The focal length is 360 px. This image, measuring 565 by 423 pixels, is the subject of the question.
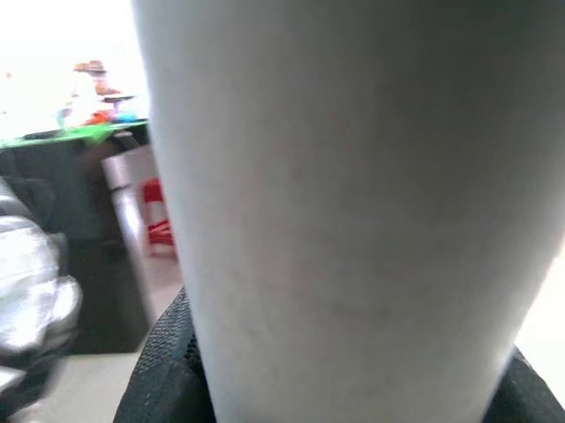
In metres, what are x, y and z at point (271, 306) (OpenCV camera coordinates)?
(-0.002, 0.015, 0.055)

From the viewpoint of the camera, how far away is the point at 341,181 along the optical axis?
4.6cm

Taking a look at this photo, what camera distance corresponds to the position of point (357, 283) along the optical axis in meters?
0.05

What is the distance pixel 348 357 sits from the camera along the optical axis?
2.24 inches

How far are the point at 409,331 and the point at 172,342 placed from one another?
42 millimetres

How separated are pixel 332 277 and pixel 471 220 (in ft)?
0.07

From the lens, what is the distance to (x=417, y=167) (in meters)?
0.04

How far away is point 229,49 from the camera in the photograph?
0.148 ft

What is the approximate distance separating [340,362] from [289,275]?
1.8cm

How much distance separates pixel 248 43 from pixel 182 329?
5.1 centimetres

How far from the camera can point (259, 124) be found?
0.05 m

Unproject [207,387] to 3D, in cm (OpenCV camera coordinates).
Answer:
(-1.3, 3.2, 6.4)

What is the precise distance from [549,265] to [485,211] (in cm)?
2.2

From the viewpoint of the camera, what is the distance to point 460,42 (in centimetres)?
4.3

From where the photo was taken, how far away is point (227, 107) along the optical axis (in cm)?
4.7

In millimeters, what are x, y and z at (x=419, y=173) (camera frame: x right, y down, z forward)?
(18, -4, 46)

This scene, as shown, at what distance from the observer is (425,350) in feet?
0.18

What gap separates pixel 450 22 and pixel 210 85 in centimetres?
3.0
